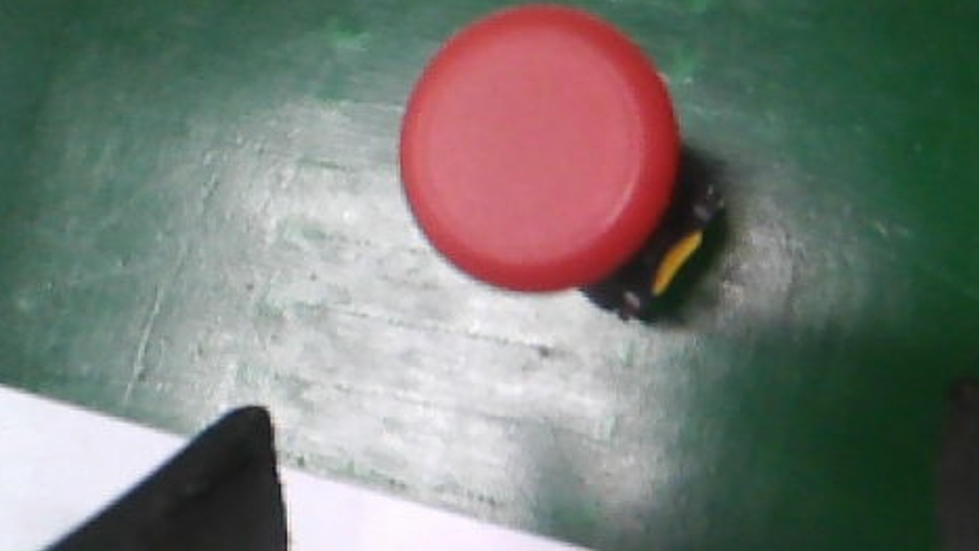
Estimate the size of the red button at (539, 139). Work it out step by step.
Real size ≈ 4.0 cm
Edge pixels: (539, 5), (539, 290)
Size in pixels = 290 - 5 = 285 px
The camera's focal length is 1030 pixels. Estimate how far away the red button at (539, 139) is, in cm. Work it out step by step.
Distance from the camera = focal length × real size / size in pixels = 1030 × 4.0 / 285 = 14.5 cm
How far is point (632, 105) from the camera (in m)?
0.139
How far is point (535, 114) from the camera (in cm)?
14.0
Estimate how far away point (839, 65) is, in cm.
20.7
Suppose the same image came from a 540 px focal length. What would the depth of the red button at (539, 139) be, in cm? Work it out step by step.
Distance from the camera = focal length × real size / size in pixels = 540 × 4.0 / 285 = 7.6 cm
